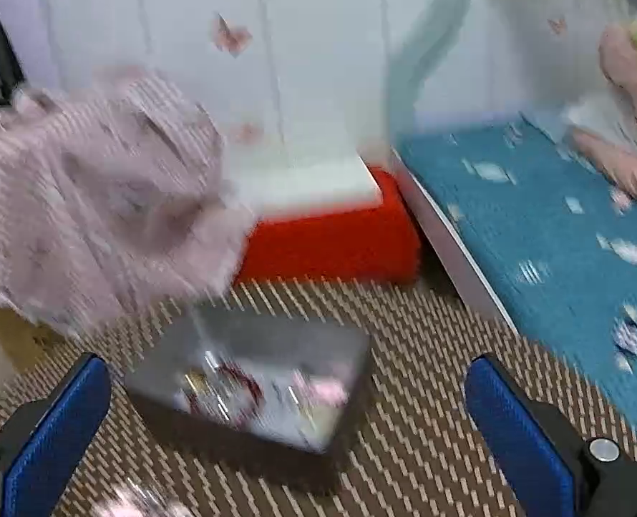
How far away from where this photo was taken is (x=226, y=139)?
1.485 meters

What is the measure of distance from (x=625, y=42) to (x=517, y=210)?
0.644 metres

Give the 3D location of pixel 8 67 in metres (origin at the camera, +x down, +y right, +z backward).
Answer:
(-0.600, -0.980, -1.051)

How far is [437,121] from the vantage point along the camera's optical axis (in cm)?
151.2

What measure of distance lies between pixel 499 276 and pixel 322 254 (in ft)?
2.041

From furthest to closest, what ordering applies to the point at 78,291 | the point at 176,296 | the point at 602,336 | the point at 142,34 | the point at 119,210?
1. the point at 142,34
2. the point at 176,296
3. the point at 119,210
4. the point at 78,291
5. the point at 602,336

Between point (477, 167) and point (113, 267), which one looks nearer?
point (113, 267)

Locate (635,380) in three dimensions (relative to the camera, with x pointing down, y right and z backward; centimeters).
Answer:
(20.4, 51.7, -56.3)

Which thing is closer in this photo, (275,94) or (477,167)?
(477,167)

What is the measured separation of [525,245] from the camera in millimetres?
911

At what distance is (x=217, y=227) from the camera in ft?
4.187

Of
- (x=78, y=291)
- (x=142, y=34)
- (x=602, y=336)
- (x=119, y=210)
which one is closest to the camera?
(x=602, y=336)

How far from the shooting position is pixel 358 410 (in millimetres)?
271

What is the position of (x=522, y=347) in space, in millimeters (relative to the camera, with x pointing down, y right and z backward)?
(73, 166, -328)

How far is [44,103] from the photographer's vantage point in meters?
1.039

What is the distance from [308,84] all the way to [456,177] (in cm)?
59.2

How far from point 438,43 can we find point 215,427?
4.817 ft

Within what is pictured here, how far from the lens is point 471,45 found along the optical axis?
1.370 meters

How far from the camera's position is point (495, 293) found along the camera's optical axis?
840mm

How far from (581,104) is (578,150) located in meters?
0.152

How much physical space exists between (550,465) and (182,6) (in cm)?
150.9

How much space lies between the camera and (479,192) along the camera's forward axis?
1135mm

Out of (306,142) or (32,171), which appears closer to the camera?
(32,171)
